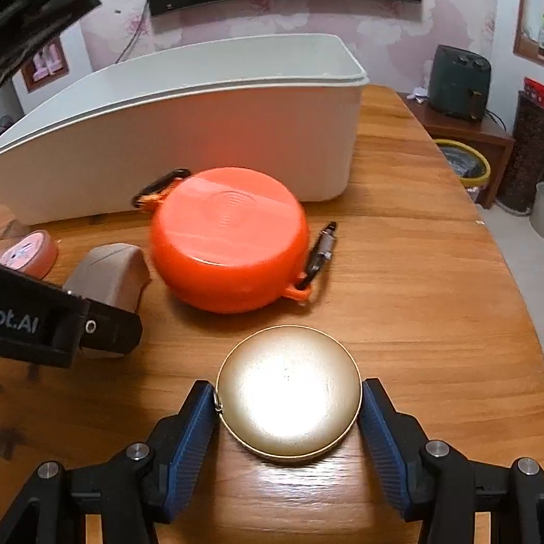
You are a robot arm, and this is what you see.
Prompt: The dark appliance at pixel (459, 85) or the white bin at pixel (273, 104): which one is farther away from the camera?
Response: the dark appliance

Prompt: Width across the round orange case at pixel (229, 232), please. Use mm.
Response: Roughly 68 mm.

